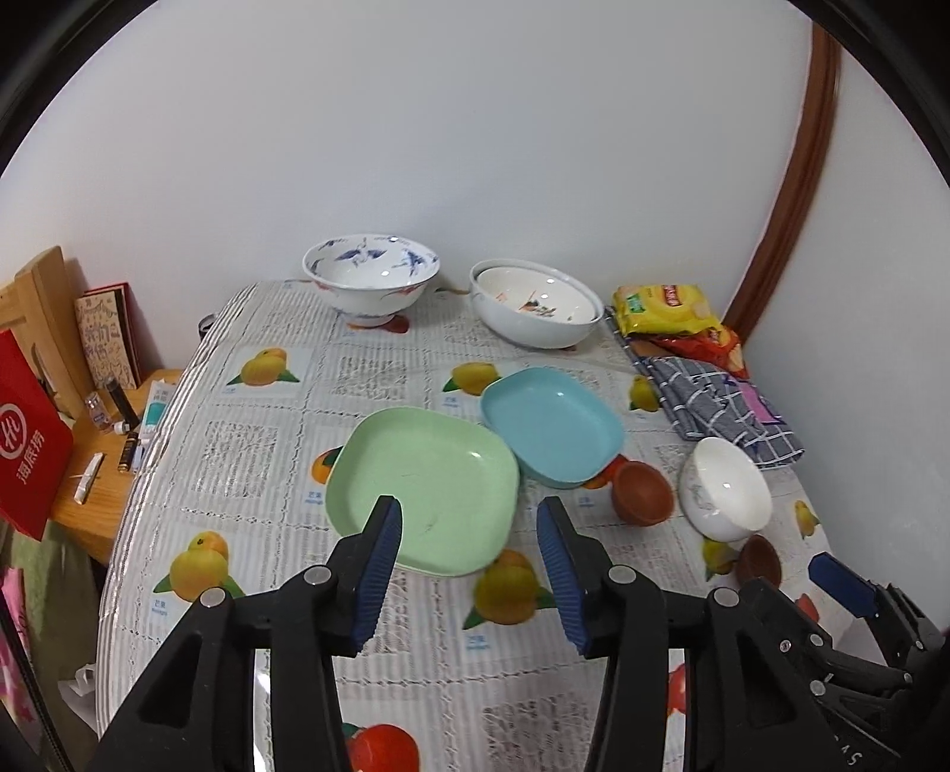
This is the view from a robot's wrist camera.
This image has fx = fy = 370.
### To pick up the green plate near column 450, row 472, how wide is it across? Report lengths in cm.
My estimate is 14.7 centimeters.

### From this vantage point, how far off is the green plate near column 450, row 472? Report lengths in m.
I'd estimate 0.315 meters.

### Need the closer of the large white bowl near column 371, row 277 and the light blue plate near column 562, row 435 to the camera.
The light blue plate, it seems.

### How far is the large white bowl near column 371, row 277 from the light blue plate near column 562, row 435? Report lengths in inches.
About 14.1 inches, straight-line.

